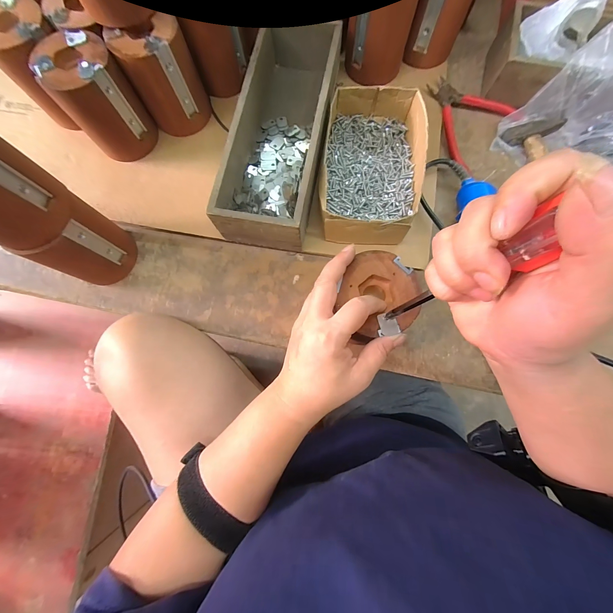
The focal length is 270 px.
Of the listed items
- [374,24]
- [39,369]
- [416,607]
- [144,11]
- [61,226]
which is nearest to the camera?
[416,607]

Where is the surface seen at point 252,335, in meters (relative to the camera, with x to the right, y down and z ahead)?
(-0.066, 0.036, 0.330)

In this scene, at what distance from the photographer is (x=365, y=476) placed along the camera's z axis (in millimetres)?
197

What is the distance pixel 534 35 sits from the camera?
1.035 ft

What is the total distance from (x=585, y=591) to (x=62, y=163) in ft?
2.01

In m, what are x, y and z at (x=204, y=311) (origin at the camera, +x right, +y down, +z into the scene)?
(-0.128, 0.006, 0.336)

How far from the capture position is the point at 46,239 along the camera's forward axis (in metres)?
0.25

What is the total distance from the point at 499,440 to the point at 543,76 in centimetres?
43.0

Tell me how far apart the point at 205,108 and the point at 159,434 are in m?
0.41

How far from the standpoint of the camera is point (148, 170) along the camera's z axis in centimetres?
36.5

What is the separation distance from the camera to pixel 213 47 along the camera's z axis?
1.102 feet

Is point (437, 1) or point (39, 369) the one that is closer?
point (437, 1)

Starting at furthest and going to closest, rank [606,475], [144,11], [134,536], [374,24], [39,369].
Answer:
[39,369]
[374,24]
[144,11]
[134,536]
[606,475]

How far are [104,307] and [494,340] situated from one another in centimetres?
41.0

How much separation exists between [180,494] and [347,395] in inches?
5.90

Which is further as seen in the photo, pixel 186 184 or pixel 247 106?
pixel 186 184

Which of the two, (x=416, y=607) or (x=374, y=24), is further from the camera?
(x=374, y=24)

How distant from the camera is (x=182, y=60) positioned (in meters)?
0.31

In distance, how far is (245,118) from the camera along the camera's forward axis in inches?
12.69

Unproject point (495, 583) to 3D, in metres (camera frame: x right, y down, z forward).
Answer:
(0.085, 0.125, 0.121)

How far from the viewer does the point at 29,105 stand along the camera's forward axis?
387 millimetres

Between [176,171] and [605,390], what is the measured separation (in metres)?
0.46

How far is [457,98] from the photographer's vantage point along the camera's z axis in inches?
14.60
